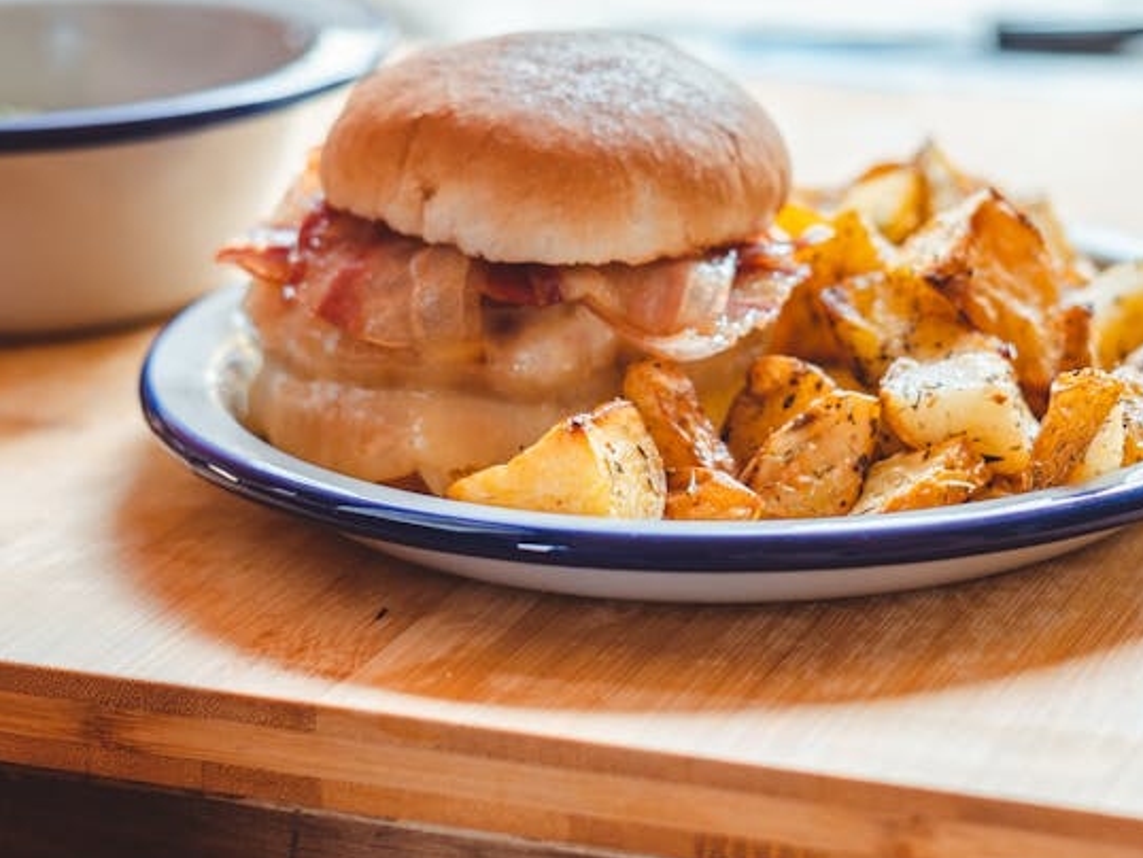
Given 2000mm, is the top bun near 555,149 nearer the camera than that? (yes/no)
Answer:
Yes
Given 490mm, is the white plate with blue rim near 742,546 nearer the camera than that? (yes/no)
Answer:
No
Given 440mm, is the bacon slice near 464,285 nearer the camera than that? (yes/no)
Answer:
No
